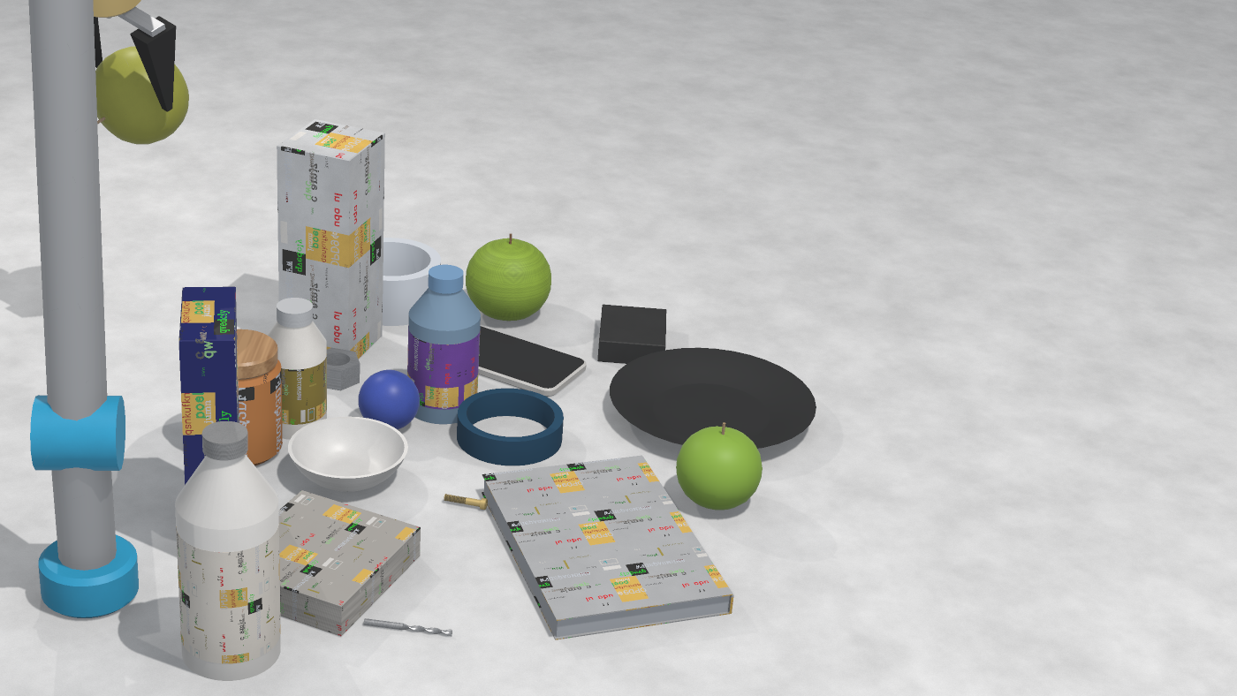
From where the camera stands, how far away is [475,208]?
81.84 inches

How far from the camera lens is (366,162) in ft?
5.514

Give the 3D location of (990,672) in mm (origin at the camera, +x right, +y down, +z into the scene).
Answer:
(274, 239, 1408)

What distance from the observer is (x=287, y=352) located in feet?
5.216

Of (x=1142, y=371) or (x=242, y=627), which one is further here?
(x=1142, y=371)

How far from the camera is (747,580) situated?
149.0 centimetres

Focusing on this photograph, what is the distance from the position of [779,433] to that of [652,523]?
0.655 ft

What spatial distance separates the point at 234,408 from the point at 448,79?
3.593 ft

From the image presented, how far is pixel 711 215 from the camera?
2.107 m

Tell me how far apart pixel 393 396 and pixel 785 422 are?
0.346 meters

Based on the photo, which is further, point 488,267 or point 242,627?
point 488,267

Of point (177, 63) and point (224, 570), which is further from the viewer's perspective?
point (177, 63)

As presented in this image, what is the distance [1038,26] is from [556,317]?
1.227 metres

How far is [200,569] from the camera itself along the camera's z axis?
129.5cm

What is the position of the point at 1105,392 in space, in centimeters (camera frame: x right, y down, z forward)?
(46.1, 4.2, 180.6)

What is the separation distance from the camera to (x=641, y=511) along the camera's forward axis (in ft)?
5.027

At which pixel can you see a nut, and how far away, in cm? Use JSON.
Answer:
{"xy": [342, 368], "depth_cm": 170.1}

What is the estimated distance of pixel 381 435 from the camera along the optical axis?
160.4cm
